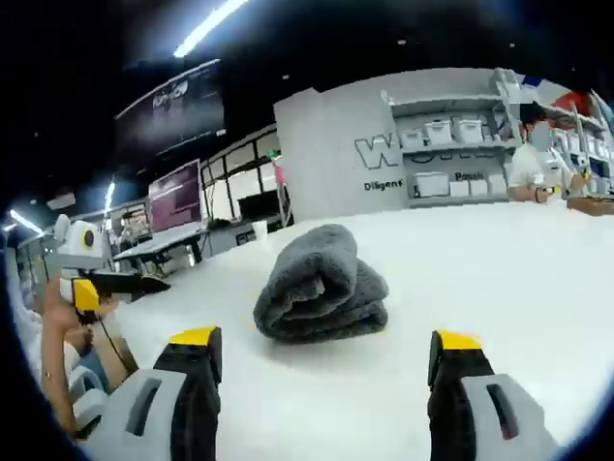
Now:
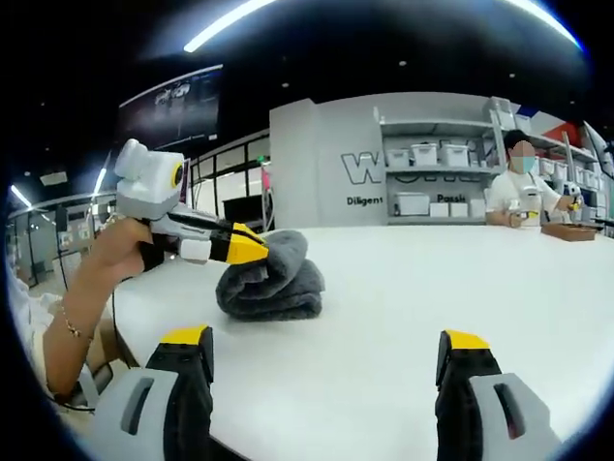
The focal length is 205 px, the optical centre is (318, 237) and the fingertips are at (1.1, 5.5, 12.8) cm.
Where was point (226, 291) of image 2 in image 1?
[267, 312]
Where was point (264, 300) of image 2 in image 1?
[319, 319]
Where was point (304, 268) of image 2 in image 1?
[359, 269]
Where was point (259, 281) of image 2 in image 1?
[312, 297]
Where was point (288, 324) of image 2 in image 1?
[348, 343]
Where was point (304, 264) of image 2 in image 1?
[358, 266]
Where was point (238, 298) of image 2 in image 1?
[284, 320]
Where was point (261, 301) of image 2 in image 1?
[315, 320]
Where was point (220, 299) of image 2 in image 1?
[260, 322]
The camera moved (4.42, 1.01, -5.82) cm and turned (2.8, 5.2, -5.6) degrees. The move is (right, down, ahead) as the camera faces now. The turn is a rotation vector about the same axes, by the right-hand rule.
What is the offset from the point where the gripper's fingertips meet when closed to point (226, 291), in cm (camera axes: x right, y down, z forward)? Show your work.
In image 1: (267, 312)
Lens distortion: small
Without the rotation = (267, 312) rotated by (-2.8, -5.2, 5.6) degrees = (238, 319)
Parallax in y = 319 - 291 = 28 px
Pixels from centre = 319 - 237 = 82 px
Depth = (focal length × move down - pixels from centre × move ahead) / parallax = (205 × 1.01 - 82 × (-5.82)) / 28 = (207.05 - (-477.24)) / 28 = 684.29 / 28 = 24.4 cm
Right of the camera ≈ -12.2 cm
Down from the camera ≈ 7.0 cm
From the fingertips = (right, down, depth) - fingertips = (-12.2, 7.0, 24.4) - (1.1, 5.5, 12.8) = (-13.3, 1.5, 11.6) cm
Would closing now pinch that exact spot? no
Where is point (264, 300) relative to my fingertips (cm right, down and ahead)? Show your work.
In image 1: (319, 319)
Lens distortion: small
Without the rotation = (319, 319) rotated by (-2.8, -5.2, 5.6) degrees = (291, 330)
Parallax in y = 330 - 300 = 30 px
Pixels from centre = 330 - 237 = 93 px
Depth = (focal length × move down - pixels from centre × move ahead) / parallax = (205 × 1.01 - 93 × (-5.82)) / 30 = (207.05 - (-541.26)) / 30 = 748.31 / 30 = 24.9 cm
Right of the camera ≈ -6.9 cm
Down from the camera ≈ 8.1 cm
From the fingertips = (right, down, depth) - fingertips = (-6.9, 8.1, 24.9) - (1.1, 5.5, 12.8) = (-8.0, 2.6, 12.1) cm
Would closing now pinch that exact spot? no
